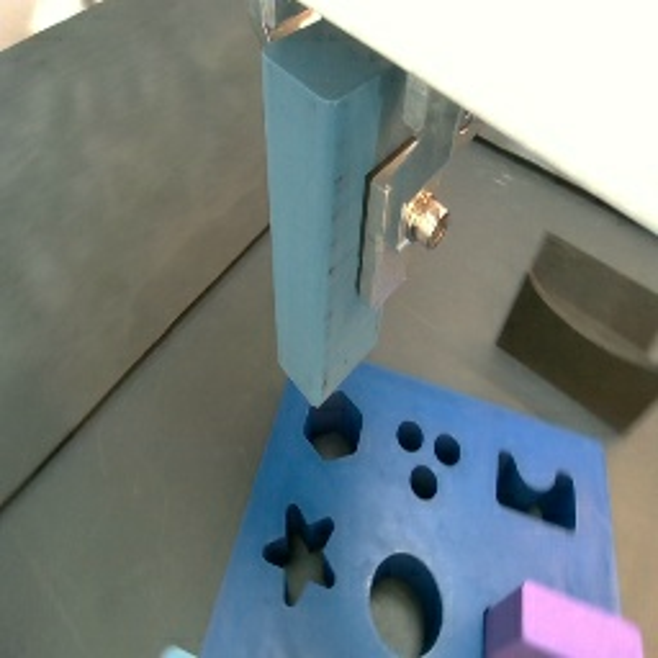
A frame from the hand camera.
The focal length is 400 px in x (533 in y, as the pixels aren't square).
farther from camera: the spot at pixel [348, 91] than the spot at pixel [373, 322]? no
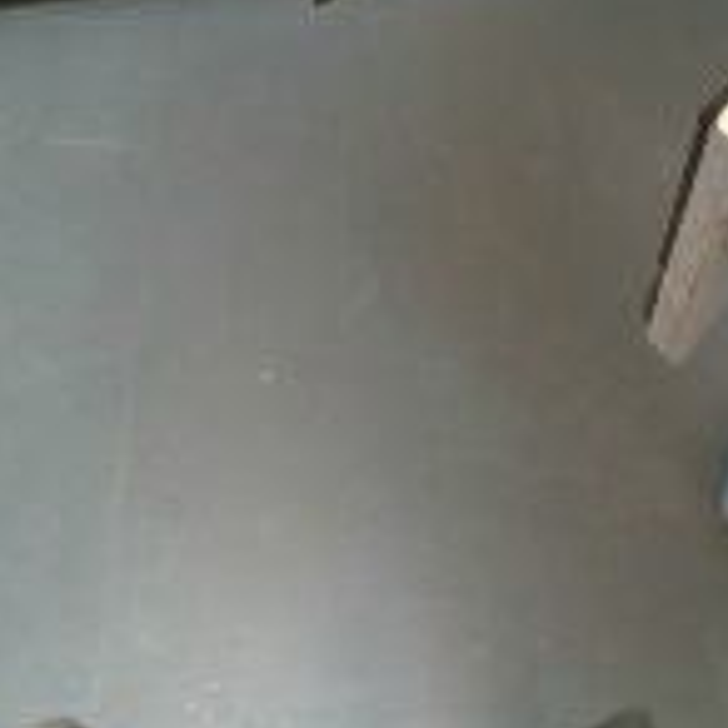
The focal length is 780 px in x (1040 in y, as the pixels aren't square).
farther from camera: the spot at pixel [251, 351] than the spot at pixel [316, 132]? no
